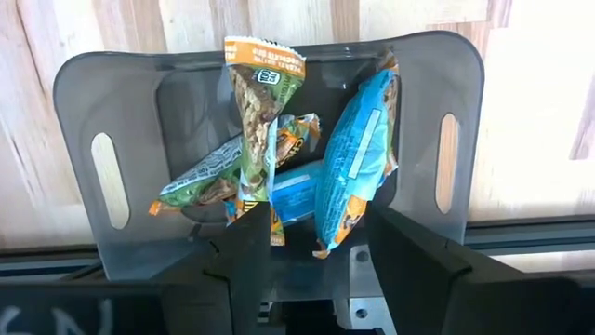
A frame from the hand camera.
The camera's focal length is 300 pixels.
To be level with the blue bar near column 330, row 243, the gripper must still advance 5.2 cm.
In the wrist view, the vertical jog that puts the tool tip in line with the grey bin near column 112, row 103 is 2.8 cm up.
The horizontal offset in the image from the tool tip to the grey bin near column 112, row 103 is 11.5 cm to the left.
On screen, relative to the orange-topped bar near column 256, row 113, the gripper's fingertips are lower.
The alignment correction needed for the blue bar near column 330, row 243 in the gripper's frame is 1.0 cm to the right and 4.8 cm down.
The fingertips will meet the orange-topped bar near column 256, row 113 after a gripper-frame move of 3.1 cm to the left, 2.6 cm up and 5.8 cm forward.
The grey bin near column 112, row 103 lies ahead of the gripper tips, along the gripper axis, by 7.7 cm.
